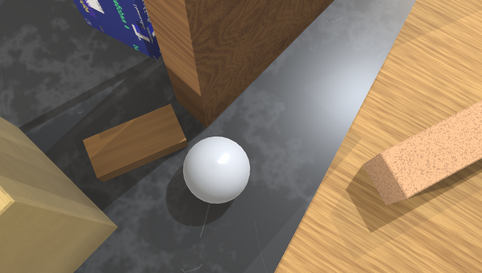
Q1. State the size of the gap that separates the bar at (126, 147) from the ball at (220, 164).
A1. 0.3 inches

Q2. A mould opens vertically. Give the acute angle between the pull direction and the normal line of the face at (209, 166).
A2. 10°

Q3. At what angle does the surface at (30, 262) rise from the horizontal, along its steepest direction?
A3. 90°

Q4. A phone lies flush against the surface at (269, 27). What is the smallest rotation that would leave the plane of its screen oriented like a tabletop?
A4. 90°

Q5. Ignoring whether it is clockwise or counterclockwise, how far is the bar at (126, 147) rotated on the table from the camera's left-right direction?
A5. 25°

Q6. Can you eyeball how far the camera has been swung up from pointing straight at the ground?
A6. 15°

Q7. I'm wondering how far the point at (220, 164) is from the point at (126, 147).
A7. 2.8 inches

